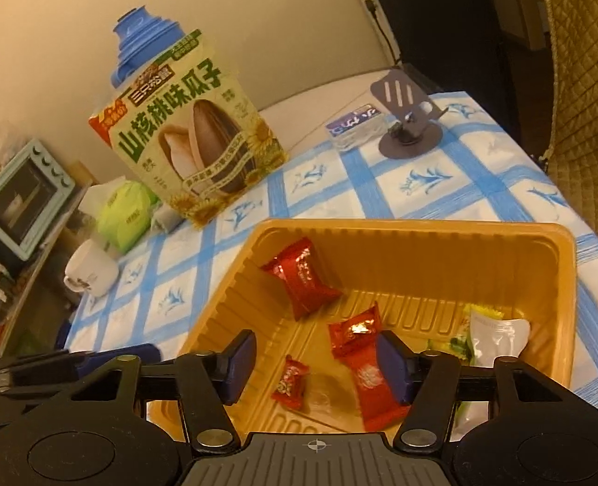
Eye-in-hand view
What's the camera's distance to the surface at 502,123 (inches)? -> 32 inches
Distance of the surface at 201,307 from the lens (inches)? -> 16 inches
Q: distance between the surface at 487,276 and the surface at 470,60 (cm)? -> 76 centimeters
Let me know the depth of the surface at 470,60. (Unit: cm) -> 72 centimeters
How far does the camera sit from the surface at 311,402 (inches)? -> 10 inches
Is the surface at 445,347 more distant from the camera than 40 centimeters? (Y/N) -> N
